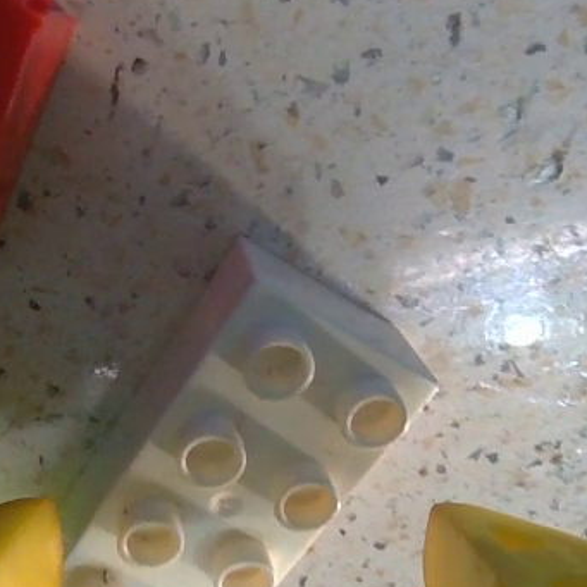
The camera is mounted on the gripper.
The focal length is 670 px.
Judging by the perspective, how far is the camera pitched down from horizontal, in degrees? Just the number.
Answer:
65
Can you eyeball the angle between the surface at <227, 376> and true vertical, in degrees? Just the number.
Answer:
87
